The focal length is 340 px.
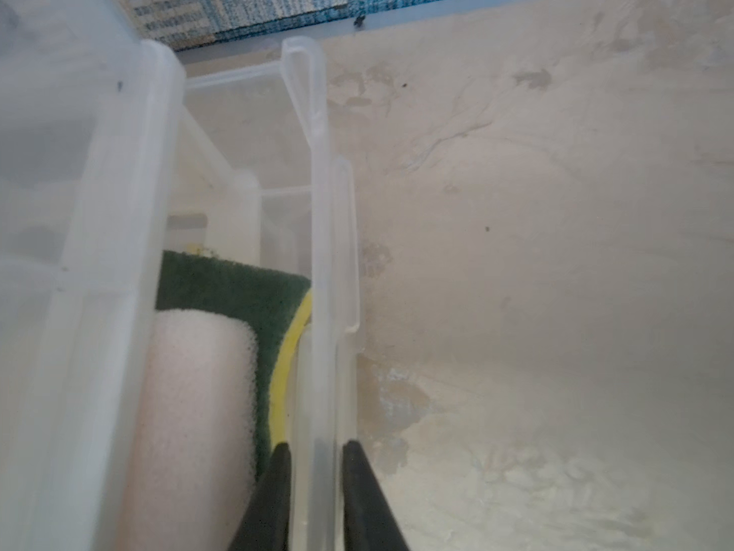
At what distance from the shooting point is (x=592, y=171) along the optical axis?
0.747ft

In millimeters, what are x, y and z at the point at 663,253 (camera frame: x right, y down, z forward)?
(159, -11, 211)

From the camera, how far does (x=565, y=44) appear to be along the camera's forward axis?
257mm

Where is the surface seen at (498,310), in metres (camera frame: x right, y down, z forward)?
(0.073, 0.019, 0.208)

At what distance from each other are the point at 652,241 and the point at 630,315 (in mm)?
43

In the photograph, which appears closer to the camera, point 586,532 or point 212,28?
point 586,532

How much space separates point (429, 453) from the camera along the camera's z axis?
0.189m

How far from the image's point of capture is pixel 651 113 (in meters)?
0.236

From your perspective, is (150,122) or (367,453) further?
(367,453)

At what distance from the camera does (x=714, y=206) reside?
21.6cm

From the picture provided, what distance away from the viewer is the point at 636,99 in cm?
23.9

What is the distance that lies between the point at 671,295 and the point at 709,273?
0.021 meters

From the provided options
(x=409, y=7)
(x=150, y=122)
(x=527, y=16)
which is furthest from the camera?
(x=409, y=7)

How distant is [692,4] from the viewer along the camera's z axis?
25.6 centimetres

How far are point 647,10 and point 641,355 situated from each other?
0.721 feet

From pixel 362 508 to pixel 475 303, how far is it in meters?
0.155

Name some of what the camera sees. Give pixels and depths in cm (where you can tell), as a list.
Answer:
- sponge [196, 419]
- tabletop [572, 288]: 20.9 cm

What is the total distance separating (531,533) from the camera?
17.7cm
